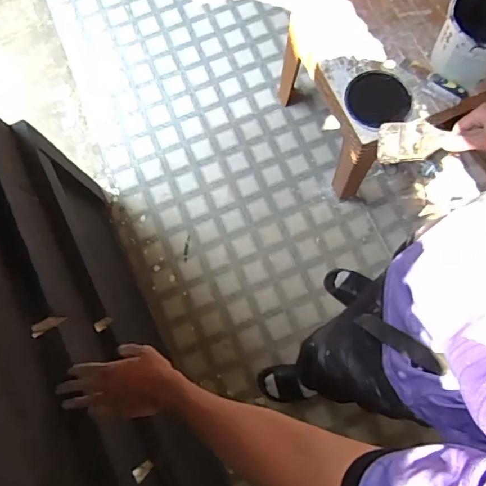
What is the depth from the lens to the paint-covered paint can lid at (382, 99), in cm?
123.6
